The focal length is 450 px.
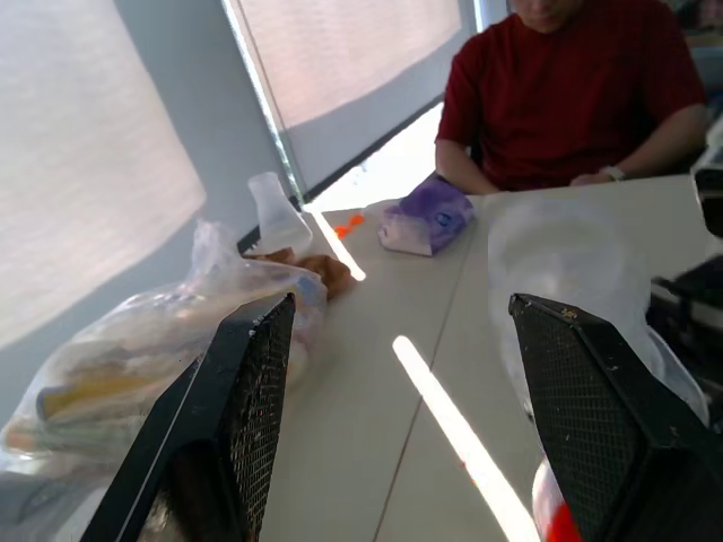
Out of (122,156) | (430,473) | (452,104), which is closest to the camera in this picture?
(430,473)

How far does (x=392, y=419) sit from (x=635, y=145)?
0.920 metres

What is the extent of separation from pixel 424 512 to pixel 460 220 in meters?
0.429

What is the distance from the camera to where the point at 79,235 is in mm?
741

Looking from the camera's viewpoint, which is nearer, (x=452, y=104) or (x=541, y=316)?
(x=541, y=316)

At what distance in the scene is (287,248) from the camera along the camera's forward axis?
70.0 cm

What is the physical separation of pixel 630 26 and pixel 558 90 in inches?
6.72

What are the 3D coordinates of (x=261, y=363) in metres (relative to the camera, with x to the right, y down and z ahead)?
(-0.017, 0.016, 0.078)

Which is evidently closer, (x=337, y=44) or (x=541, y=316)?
(x=541, y=316)

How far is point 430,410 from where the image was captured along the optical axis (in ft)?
1.338

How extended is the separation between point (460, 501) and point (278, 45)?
1075 mm

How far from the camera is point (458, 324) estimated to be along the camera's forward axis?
1.626ft

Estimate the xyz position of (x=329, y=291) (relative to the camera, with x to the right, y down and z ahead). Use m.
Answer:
(-0.042, 0.027, 0.602)

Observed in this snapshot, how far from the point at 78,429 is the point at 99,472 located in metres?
0.066

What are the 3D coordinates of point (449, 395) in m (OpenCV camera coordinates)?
(0.082, 0.116, 0.416)

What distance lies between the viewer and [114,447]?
0.409 m

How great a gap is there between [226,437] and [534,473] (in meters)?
0.335

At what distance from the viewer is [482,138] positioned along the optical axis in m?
1.115

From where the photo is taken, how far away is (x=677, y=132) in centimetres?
87.5

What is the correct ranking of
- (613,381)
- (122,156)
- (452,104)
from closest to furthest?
(613,381) → (122,156) → (452,104)

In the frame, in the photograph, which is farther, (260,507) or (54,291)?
(54,291)

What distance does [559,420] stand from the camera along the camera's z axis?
8.4cm

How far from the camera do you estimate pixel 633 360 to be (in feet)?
0.235
